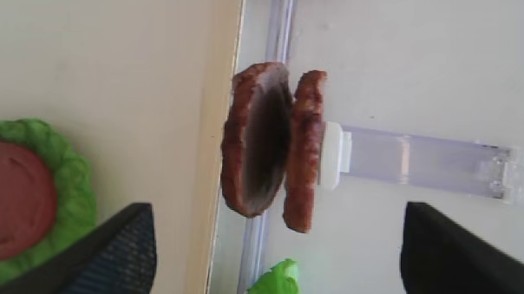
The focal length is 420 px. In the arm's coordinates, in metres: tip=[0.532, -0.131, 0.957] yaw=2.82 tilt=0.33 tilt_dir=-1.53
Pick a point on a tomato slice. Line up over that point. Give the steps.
Tomato slice: pixel (27, 186)
Spot straight below the gripper: (296, 185)
Offset right in the picture ≈ -0.181 m
Offset up in the picture ≈ -0.016 m
Picture right, in the arm's axes = (cos(yaw), sin(yaw)) = (cos(2.82), sin(2.82)) = (-0.949, 0.316)
Picture up, in the arm's axes = (-sin(yaw), cos(yaw)) = (-0.316, -0.949)
Move = offset right × picture right + offset up × picture up = -0.181 × (-0.949, 0.316) + (-0.016) × (-0.316, -0.949) = (0.177, -0.042) m
Target = tip + move = (0.532, -0.131) + (0.177, -0.042) = (0.709, -0.173) m
Distance to move = √(0.177² + (-0.042)²) = 0.182 m
Lined up to begin with (within 0.02 m)? 0.182 ≥ 0.02, so no
